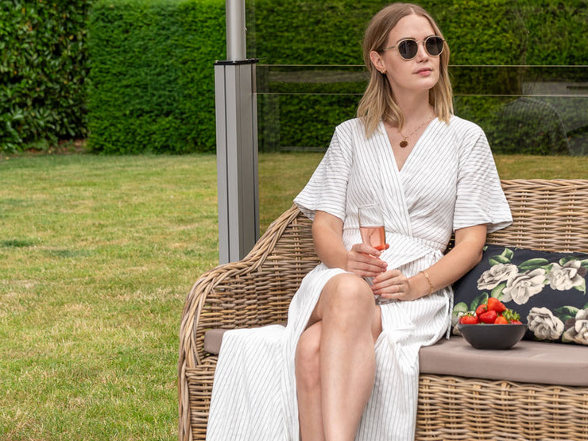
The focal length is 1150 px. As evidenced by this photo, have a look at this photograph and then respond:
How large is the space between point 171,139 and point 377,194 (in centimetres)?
868

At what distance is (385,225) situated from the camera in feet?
10.3

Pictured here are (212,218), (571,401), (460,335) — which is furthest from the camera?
(212,218)

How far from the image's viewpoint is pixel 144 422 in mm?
4069

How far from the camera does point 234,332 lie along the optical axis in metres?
2.92

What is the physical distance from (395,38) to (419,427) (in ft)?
3.68

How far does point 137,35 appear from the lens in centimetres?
1109

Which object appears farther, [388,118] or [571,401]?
[388,118]

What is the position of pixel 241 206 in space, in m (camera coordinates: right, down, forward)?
(-0.17, -0.04, 3.69)

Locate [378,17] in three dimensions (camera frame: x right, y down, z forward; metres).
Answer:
(0.24, -0.58, 3.26)

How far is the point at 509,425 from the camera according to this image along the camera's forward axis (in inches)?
102

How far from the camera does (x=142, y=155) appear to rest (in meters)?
11.6

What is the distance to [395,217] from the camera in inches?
122

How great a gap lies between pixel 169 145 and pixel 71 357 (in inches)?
286

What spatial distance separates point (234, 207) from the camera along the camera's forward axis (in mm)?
3686

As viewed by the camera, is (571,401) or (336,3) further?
(336,3)

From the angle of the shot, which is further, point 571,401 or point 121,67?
point 121,67

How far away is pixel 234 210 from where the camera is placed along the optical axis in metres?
3.69

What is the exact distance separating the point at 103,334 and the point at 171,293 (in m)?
0.76

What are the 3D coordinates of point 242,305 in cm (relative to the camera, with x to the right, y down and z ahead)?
(-14, 23, 316)

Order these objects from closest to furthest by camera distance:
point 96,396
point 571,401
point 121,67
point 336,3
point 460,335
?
point 571,401 < point 460,335 < point 336,3 < point 96,396 < point 121,67

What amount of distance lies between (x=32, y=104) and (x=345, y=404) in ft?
31.2

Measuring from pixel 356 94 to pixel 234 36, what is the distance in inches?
17.0
